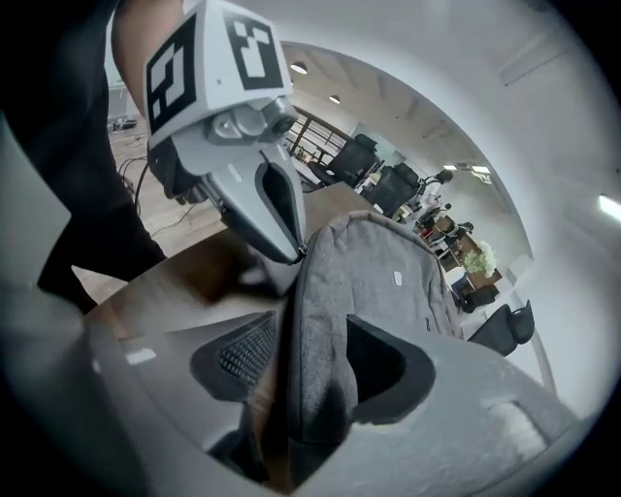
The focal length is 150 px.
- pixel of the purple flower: Not visible.
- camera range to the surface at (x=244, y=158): 0.105 m.
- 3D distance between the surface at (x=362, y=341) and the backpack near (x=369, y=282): 0.137 m.
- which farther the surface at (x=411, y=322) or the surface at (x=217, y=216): The surface at (x=217, y=216).
